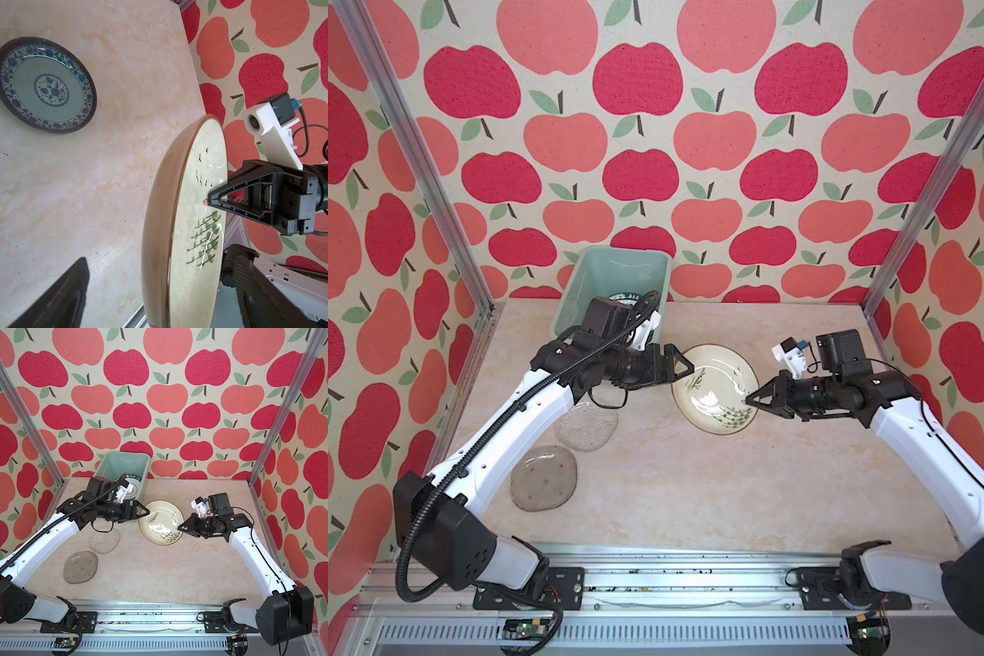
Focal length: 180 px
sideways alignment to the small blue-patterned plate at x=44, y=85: Left 20 cm
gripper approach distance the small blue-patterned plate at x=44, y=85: 27 cm
